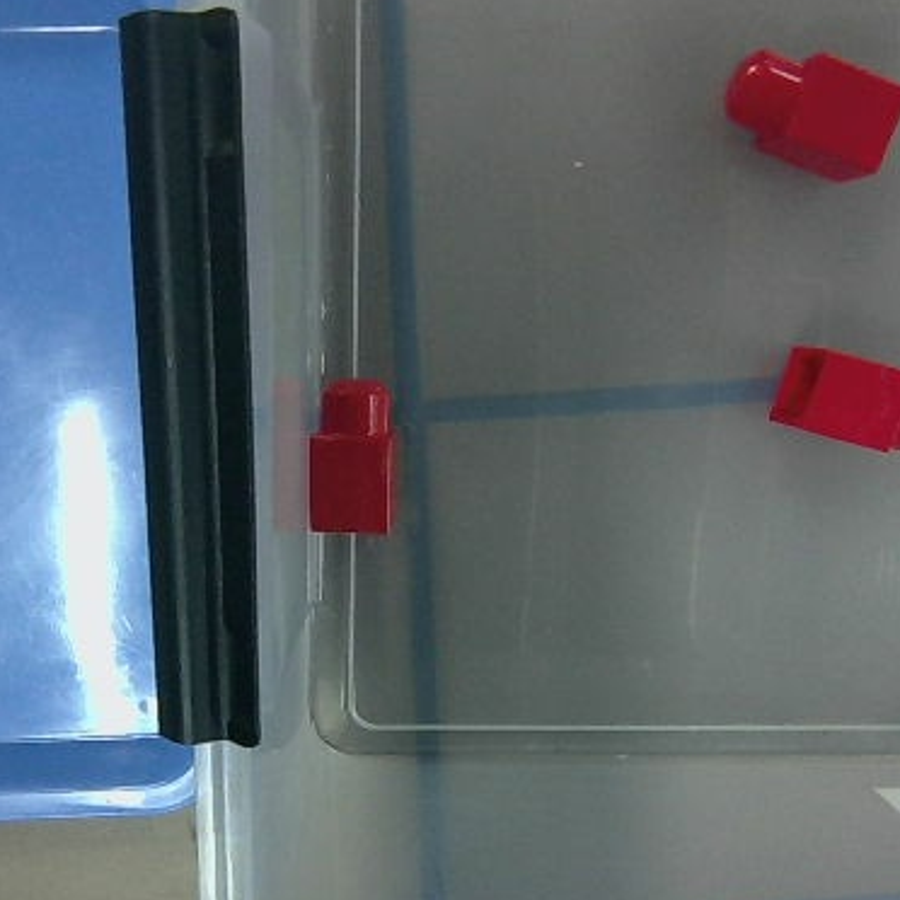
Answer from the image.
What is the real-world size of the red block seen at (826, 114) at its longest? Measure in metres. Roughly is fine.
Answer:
In real life, the red block seen at (826, 114) is about 0.06 m long.
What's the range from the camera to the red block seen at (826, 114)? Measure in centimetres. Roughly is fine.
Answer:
The estimated depth of the red block seen at (826, 114) from the camera is 40 cm.
